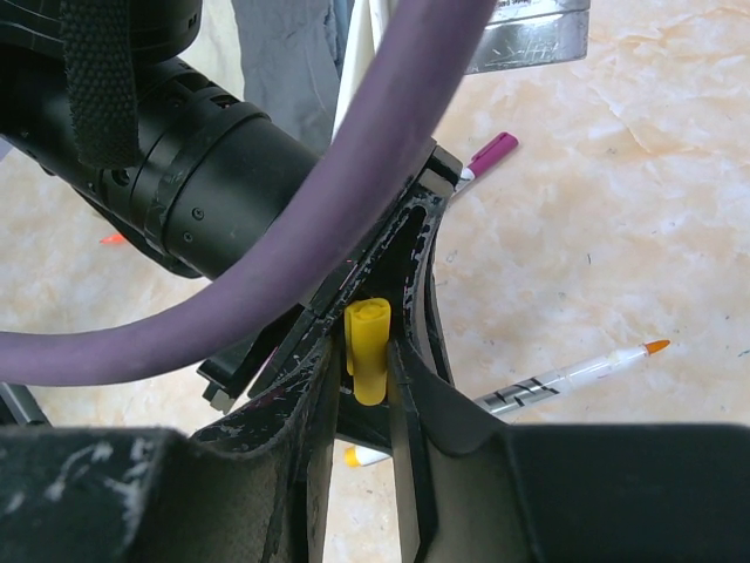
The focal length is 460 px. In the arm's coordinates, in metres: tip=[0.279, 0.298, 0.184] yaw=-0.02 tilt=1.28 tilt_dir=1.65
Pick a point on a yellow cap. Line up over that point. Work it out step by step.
Yellow cap: at (366, 317)
Spot straight below the gripper: (363, 347)
Gap right in the image ~ 0.007 m
Gap up in the image ~ 0.003 m
Image right, in the arm's axes = (cos(yaw), sin(yaw)) = (cos(-0.02), sin(-0.02)) = (1.000, -0.020)
Image up, in the arm's axes = (-sin(yaw), cos(yaw)) = (0.020, 1.000)
Move = gap right * image right + gap up * image up = 0.007 * (1.000, -0.020) + 0.003 * (0.020, 1.000) = (0.007, 0.003) m
Target = tip + move = (0.279, 0.298) + (0.007, 0.003) = (0.286, 0.301) m
Distance to move = sqrt(0.007**2 + 0.003**2) = 0.008 m
Lined up to begin with (within 0.02 m)? 0.008 < 0.02, so yes
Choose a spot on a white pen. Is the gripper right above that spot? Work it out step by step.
White pen: at (558, 381)
Spot straight below the gripper: (363, 347)
Gap right in the image ~ 0.061 m
Gap up in the image ~ -0.008 m
Image right, in the arm's axes = (cos(yaw), sin(yaw)) = (cos(-0.02), sin(-0.02)) = (1.000, -0.020)
Image up, in the arm's axes = (-sin(yaw), cos(yaw)) = (0.020, 1.000)
Move = gap right * image right + gap up * image up = 0.061 * (1.000, -0.020) + (-0.008) * (0.020, 1.000) = (0.061, -0.009) m
Target = tip + move = (0.279, 0.298) + (0.061, -0.009) = (0.340, 0.289) m
Distance to move = sqrt(0.061**2 + (-0.009)**2) = 0.062 m
Lined up (within 0.02 m)? 0.062 >= 0.02, so no
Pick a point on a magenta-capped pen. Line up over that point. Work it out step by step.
Magenta-capped pen: at (504, 143)
Spot straight below the gripper: (363, 347)
Gap right in the image ~ 0.060 m
Gap up in the image ~ 0.186 m
Image right, in the arm's axes = (cos(yaw), sin(yaw)) = (cos(-0.02), sin(-0.02)) = (1.000, -0.020)
Image up, in the arm's axes = (-sin(yaw), cos(yaw)) = (0.020, 1.000)
Move = gap right * image right + gap up * image up = 0.060 * (1.000, -0.020) + 0.186 * (0.020, 1.000) = (0.064, 0.185) m
Target = tip + move = (0.279, 0.298) + (0.064, 0.185) = (0.343, 0.483) m
Distance to move = sqrt(0.064**2 + 0.185**2) = 0.196 m
Lined up to begin with (within 0.02 m)? 0.196 >= 0.02, so no
